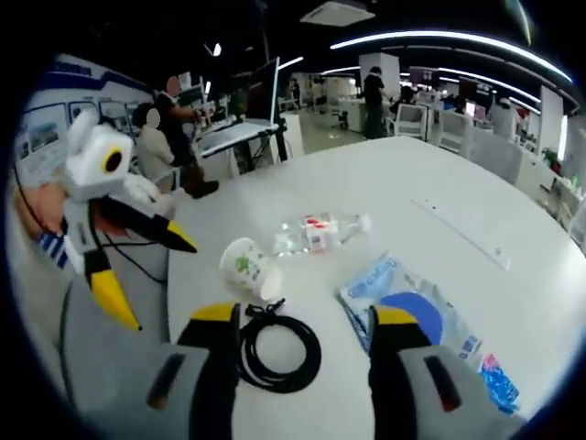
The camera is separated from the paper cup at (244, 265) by 25.0 centimeters.
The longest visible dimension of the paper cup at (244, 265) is 9.9 centimeters.
